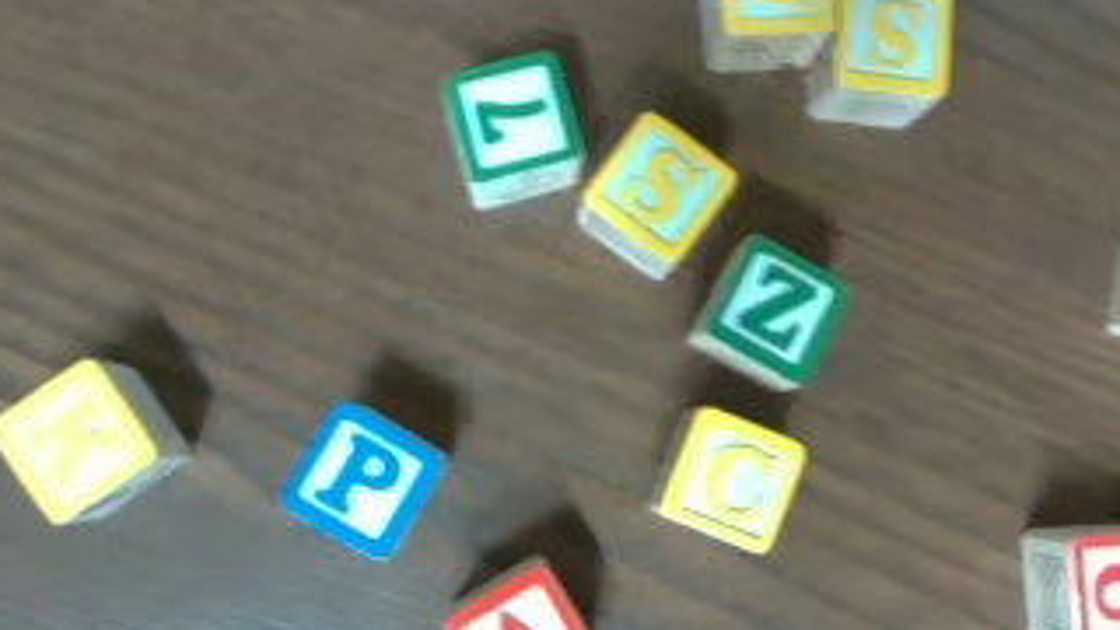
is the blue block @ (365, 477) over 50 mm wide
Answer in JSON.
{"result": false}
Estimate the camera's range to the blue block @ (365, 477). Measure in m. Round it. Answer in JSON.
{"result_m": 0.28}
